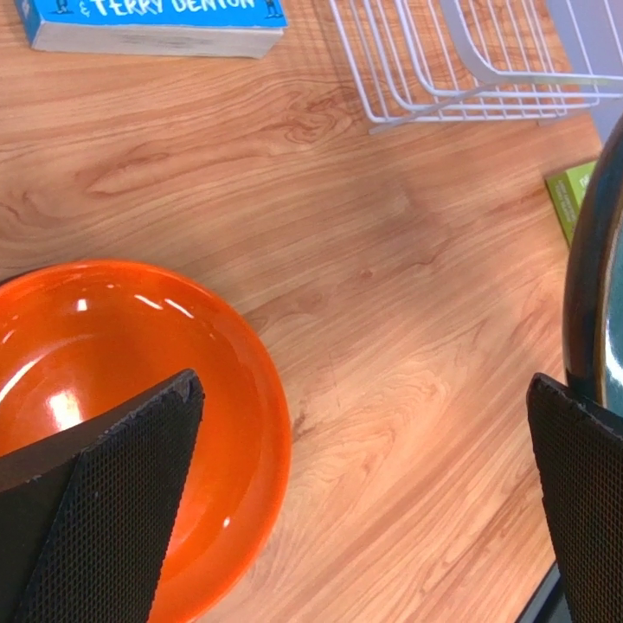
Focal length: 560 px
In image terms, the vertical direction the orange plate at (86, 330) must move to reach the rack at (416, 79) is up.
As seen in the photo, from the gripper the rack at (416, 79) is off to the right.
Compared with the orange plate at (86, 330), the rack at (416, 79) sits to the right in the photo.
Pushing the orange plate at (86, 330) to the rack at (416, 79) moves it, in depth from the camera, farther
